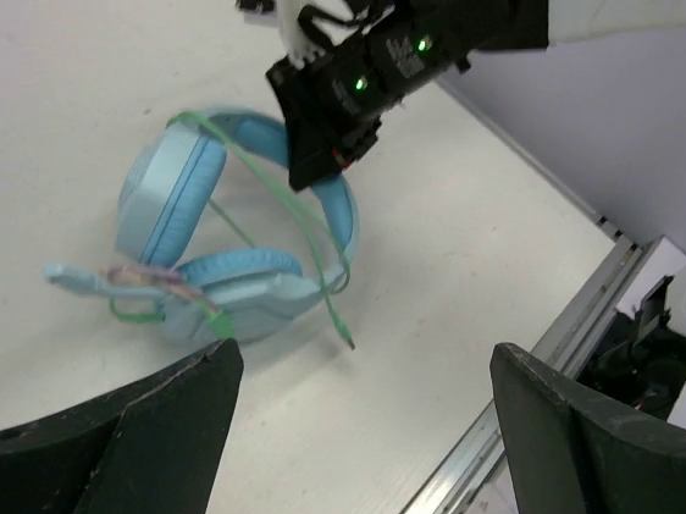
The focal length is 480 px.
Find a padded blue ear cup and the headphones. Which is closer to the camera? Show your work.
Padded blue ear cup: pixel (191, 194), depth ≈ 31.2 cm
Headphones: pixel (242, 293), depth ≈ 34.8 cm
Depths: 31.2 < 34.8
Closer to the camera: padded blue ear cup
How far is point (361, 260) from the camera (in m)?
0.516
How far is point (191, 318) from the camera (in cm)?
35.6
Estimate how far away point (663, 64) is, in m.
0.581
